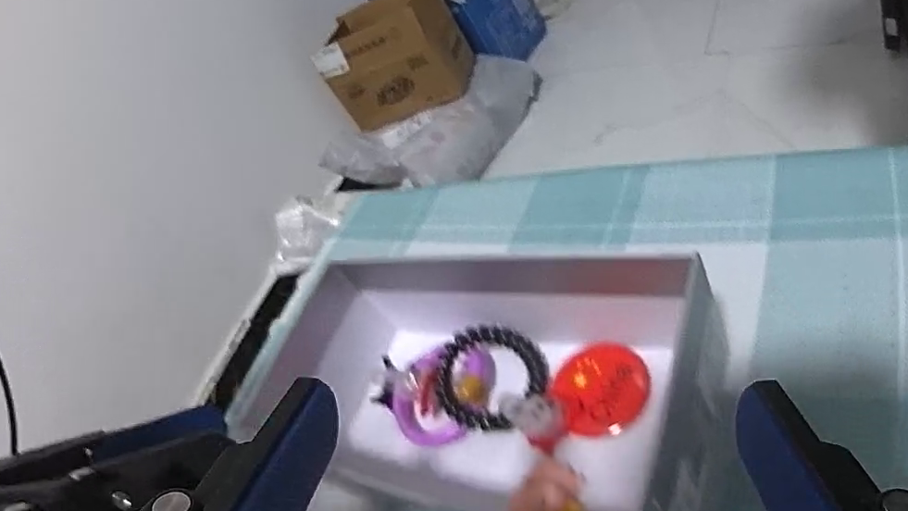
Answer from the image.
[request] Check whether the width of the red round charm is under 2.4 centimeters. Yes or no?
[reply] no
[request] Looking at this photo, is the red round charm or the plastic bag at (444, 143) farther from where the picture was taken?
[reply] The plastic bag is deeper.
